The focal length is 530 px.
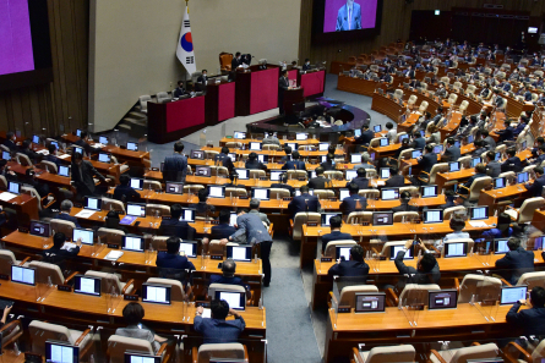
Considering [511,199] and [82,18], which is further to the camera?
[82,18]

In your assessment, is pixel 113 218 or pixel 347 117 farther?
pixel 347 117

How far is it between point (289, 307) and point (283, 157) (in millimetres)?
5336

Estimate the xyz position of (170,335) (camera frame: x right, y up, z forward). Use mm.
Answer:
(-1097, -1661, 5739)

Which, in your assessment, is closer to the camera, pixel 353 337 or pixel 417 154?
pixel 353 337

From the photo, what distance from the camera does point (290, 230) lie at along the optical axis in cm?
910

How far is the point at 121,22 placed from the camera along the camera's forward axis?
1493 centimetres

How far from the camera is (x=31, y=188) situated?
9077 mm

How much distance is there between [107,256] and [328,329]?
9.65 feet

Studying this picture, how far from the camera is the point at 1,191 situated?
9272 millimetres

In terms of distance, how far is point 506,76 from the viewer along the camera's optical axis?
21.4 metres

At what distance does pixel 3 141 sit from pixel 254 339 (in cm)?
1023

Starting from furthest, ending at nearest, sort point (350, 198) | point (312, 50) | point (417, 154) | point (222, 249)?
point (312, 50), point (417, 154), point (350, 198), point (222, 249)

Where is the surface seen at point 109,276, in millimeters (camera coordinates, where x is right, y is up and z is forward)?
(-1828, -1071, 5919)

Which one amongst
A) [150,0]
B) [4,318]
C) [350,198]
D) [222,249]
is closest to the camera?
[4,318]

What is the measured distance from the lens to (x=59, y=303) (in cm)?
573

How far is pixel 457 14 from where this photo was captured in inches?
1153

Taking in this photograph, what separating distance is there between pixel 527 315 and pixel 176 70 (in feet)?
45.2

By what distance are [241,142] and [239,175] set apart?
11.3 feet

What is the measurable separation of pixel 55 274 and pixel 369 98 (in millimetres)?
16849

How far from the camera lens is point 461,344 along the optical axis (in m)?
5.77

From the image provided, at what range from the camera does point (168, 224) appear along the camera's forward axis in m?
7.35

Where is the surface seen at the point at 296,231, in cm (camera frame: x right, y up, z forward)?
(38, -79, 850)
